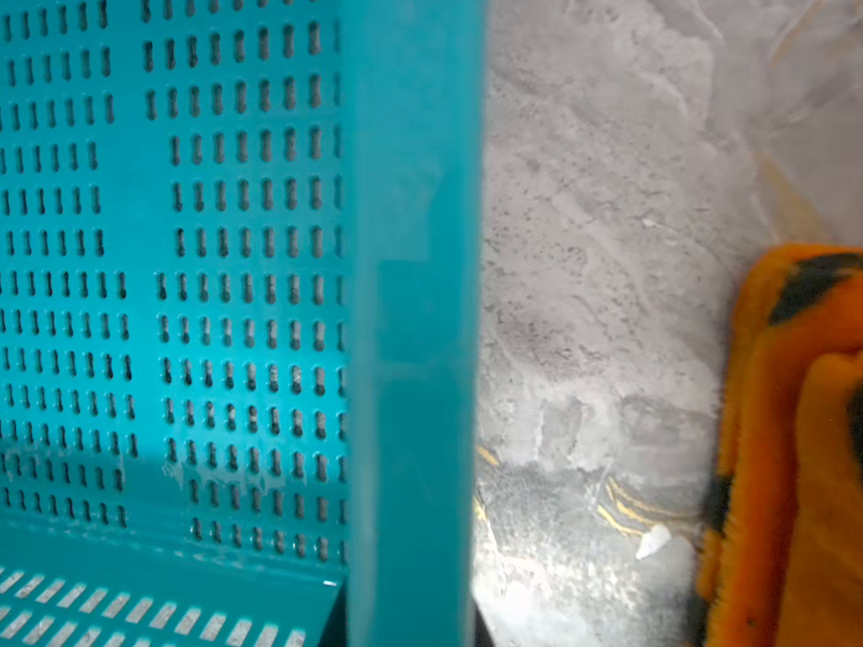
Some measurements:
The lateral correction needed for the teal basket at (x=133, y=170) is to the left.
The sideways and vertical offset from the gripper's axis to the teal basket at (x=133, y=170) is 3.5 in left and 2.5 in up.
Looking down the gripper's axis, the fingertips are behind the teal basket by 3.3 in.
